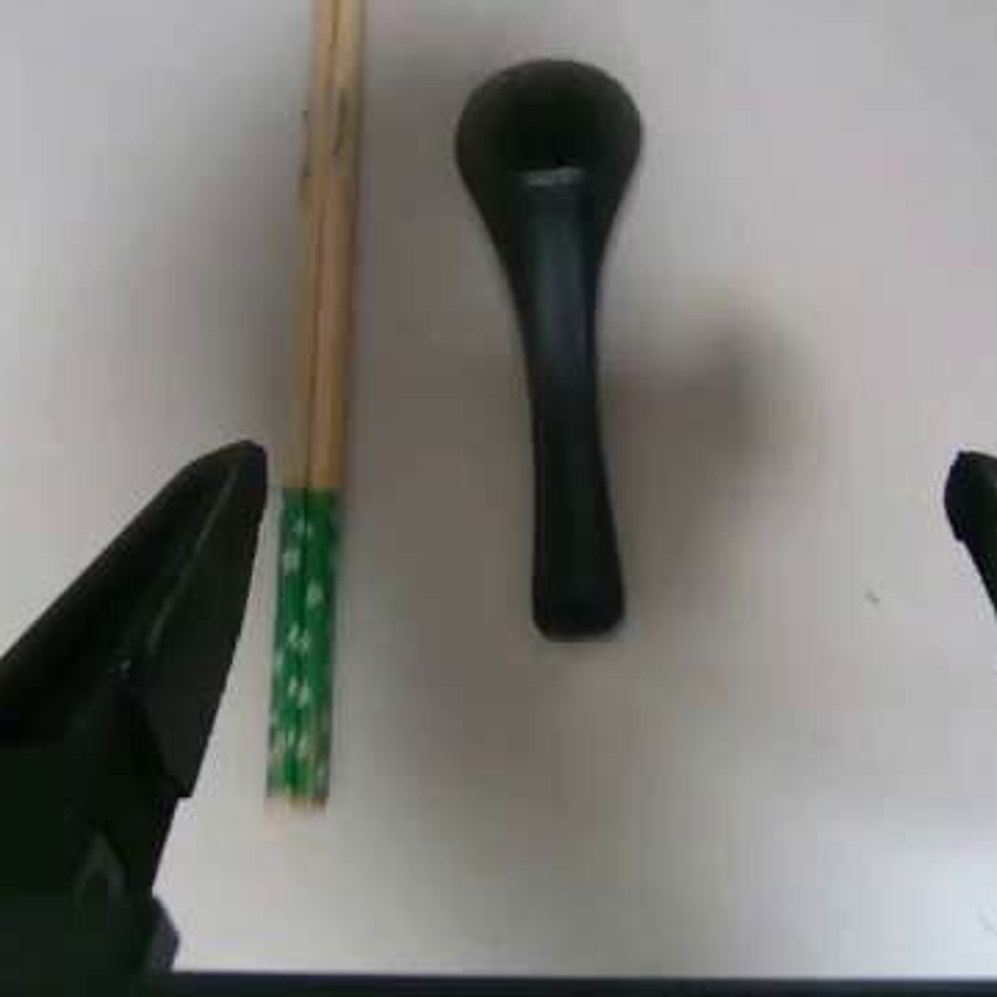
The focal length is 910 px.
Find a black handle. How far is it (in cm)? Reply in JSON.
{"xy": [546, 142], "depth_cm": 22.2}
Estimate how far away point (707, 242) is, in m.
0.232
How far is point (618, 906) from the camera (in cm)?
21.9
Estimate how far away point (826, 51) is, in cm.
23.2
